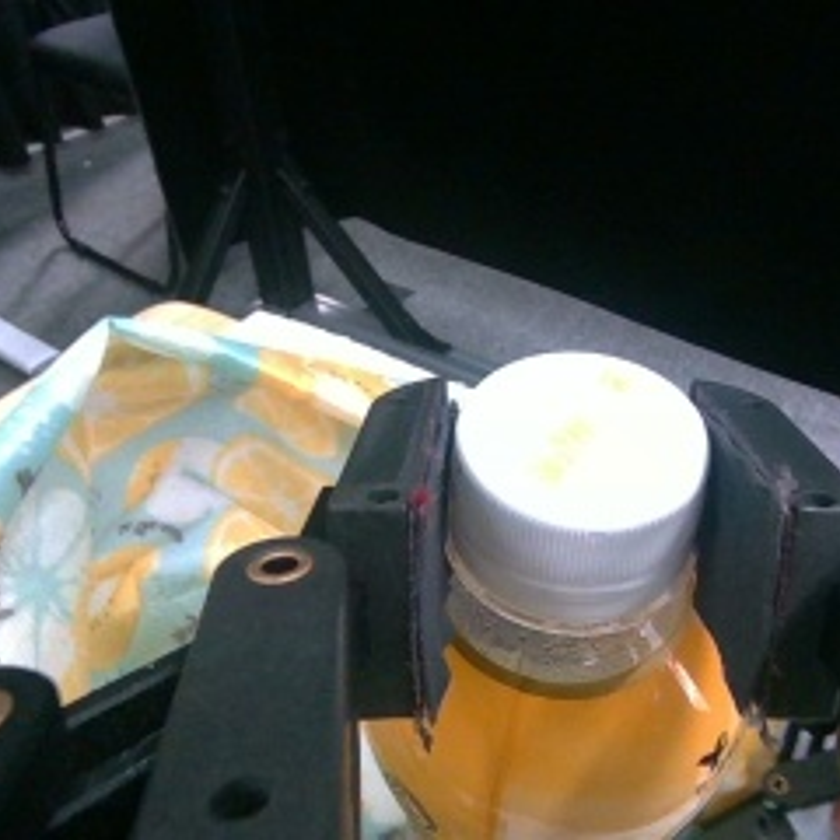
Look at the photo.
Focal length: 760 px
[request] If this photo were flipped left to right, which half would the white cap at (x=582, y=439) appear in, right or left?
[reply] left
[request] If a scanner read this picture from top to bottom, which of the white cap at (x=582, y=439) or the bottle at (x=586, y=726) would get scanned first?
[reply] the white cap
